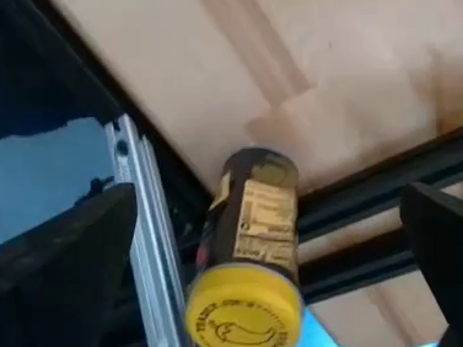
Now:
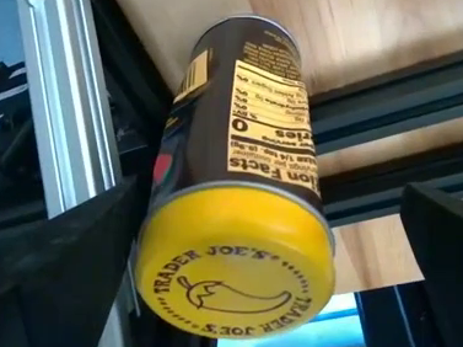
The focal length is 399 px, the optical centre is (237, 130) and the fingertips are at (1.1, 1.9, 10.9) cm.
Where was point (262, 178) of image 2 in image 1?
[253, 260]
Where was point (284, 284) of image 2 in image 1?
[270, 323]
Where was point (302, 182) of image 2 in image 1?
[280, 261]
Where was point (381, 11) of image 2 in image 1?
[344, 132]
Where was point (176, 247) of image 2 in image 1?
[206, 301]
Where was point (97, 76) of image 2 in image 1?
[161, 199]
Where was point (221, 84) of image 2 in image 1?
[235, 198]
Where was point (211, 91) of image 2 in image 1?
[230, 203]
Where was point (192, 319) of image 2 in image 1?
out of view
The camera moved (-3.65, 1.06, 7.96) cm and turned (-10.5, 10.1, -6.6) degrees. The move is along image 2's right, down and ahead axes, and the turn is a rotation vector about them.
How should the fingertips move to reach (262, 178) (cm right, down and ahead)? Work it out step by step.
Match in image 1: (253, 260)
Lens distortion: small
With the camera's turn undone = (253, 260) rotated by (10.5, -10.1, 6.6) degrees = (173, 181)
Disparity in x = 173 - 262 = -89 px
Pixels from centre = 173 - 237 = -64 px
Depth = (focal length * move right - pixels from centre * move ahead) / disparity = (399 * (-3.65) - (-64) * 7.96) / (-89) = (-1456.35 - (-509.44)) / (-89) = -946.91 / (-89) = 10.6 cm
Right of the camera = (x - centre x) * depth / focal length = (262 - 237) * 10.6 / 399 = 0.7 cm
Down from the camera = (y - centre y) * depth / focal length = (178 - 130) * 10.6 / 399 = 1.3 cm
From the fingertips = (right, down, depth) - fingertips = (0.7, 1.3, 10.6) - (1.1, 1.9, 10.9) = (-0.4, -0.6, -0.3) cm
Between the fingers? yes
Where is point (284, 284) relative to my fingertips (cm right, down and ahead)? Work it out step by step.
Match in image 1: (270, 323)
Lens distortion: small
With the camera's turn undone = (270, 323) rotated by (10.5, -10.1, 6.6) degrees = (183, 238)
Disparity in x = 183 - 284 = -101 px
Pixels from centre = 183 - 237 = -54 px
Depth = (focal length * move right - pixels from centre * move ahead) / disparity = (399 * (-3.65) - (-54) * 7.96) / (-101) = (-1456.35 - (-429.84)) / (-101) = -1026.51 / (-101) = 10.2 cm
Right of the camera = (x - centre x) * depth / focal length = (284 - 237) * 10.2 / 399 = 1.2 cm
Down from the camera = (y - centre y) * depth / focal length = (284 - 130) * 10.2 / 399 = 3.9 cm
From the fingertips = (right, down, depth) - fingertips = (1.2, 3.9, 10.2) - (1.1, 1.9, 10.9) = (0.1, 2.0, -0.7) cm
Between the fingers? maybe
